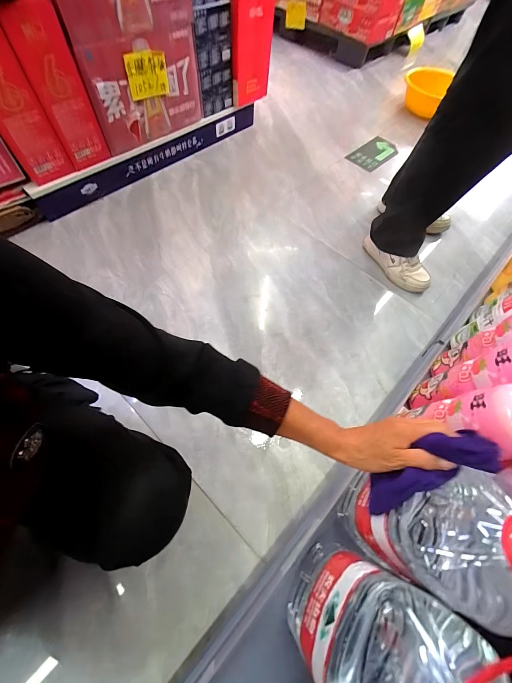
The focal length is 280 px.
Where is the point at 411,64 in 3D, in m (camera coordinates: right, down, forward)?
(0.874, -1.557, 1.549)

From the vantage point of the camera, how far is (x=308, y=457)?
64.3cm

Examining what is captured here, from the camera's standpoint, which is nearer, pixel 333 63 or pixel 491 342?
pixel 491 342

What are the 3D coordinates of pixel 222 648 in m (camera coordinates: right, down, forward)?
(-0.047, 0.437, 0.391)

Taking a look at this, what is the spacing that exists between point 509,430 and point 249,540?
1.619 feet

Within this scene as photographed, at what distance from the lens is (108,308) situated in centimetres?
26.2

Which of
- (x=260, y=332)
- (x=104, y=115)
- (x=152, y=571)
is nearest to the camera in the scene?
(x=152, y=571)

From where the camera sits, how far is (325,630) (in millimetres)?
290

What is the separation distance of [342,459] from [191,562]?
424 mm

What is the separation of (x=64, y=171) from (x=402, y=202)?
3.514ft

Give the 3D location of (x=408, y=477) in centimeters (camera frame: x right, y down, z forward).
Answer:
(16.8, 15.0, 30.3)

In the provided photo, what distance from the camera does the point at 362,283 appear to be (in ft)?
2.937

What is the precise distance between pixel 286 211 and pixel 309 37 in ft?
4.229

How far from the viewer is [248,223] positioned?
100.1 centimetres

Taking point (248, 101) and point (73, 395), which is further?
point (248, 101)

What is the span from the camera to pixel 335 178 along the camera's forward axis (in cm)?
109.4

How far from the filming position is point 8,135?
2.541 ft

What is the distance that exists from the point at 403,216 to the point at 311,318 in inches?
16.11

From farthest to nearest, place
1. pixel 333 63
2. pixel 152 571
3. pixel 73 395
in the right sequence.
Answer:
pixel 333 63, pixel 152 571, pixel 73 395

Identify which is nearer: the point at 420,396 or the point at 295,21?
the point at 420,396

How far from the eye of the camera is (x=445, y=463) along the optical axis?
11.56 inches

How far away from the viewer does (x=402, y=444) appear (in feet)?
1.030

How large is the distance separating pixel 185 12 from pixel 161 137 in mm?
329
